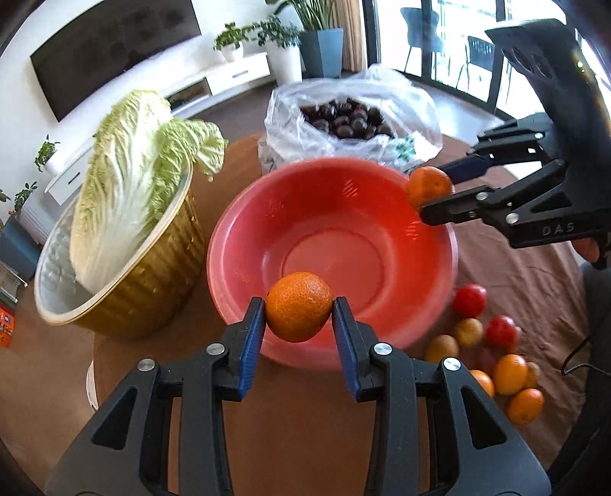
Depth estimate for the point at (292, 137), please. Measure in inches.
9.6 inches
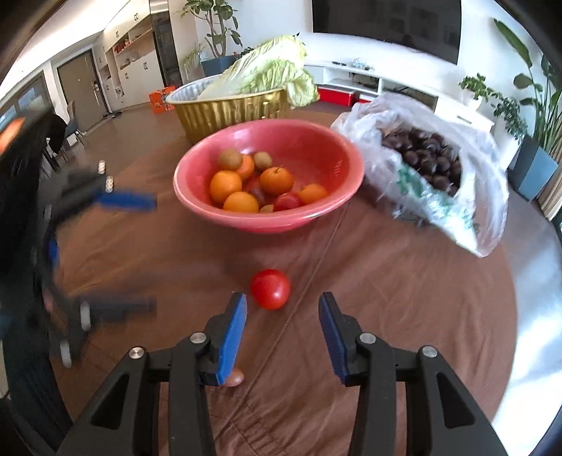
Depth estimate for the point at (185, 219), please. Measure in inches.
9.1 inches
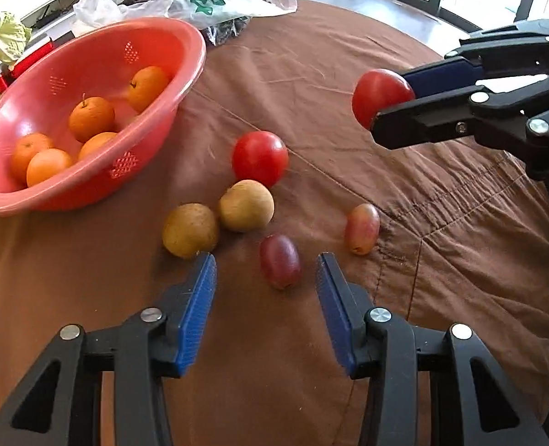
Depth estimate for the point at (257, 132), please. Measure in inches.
5.7 inches
